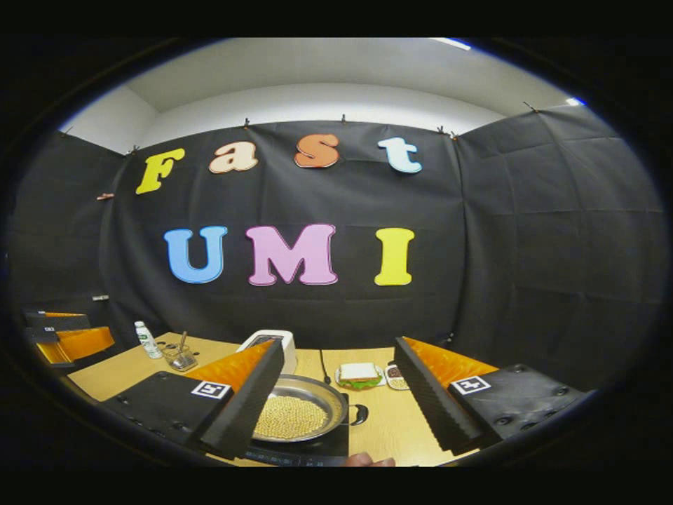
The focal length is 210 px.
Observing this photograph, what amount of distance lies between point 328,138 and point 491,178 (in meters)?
0.750

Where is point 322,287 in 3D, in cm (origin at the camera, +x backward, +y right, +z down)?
(-80.7, -5.2, 15.0)

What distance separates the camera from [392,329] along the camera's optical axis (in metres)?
0.822

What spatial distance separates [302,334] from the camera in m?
0.808

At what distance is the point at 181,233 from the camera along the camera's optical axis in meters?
0.789

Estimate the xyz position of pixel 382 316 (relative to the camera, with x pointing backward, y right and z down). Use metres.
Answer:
(-0.819, 0.189, 0.294)

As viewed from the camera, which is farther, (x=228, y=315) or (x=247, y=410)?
(x=228, y=315)

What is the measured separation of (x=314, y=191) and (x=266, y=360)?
78.1cm

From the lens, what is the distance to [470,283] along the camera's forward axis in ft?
2.686

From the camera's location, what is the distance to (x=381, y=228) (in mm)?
813

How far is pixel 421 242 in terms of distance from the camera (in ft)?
2.681

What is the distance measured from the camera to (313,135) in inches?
31.33

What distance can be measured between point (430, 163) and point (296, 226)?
2.221 feet

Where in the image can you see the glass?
(180,358)

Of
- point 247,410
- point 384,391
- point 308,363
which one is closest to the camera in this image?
point 247,410

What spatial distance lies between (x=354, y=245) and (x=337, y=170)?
1.167ft

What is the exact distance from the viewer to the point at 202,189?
0.791 m

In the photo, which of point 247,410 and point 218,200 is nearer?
point 247,410
